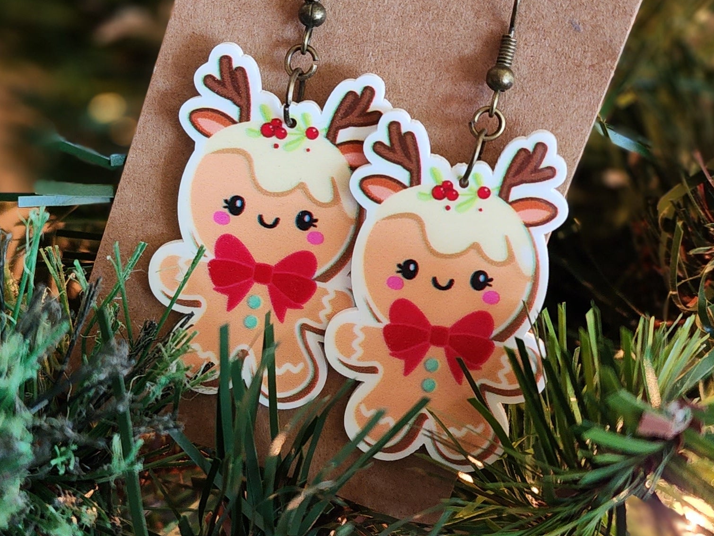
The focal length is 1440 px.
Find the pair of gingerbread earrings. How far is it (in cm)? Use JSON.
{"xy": [364, 240], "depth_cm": 16.3}
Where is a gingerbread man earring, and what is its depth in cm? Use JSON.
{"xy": [269, 202], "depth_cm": 16.5}
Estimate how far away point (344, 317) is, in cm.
16.3
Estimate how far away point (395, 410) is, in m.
0.164
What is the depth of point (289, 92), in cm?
16.6
